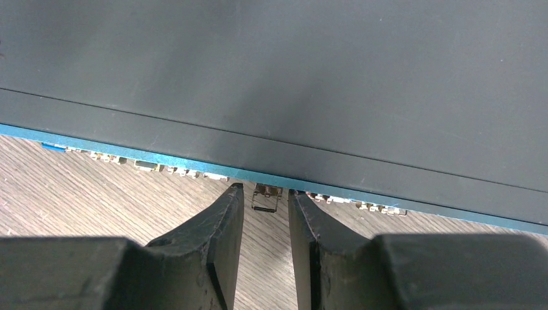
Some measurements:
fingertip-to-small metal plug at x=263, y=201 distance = 0.7 cm.
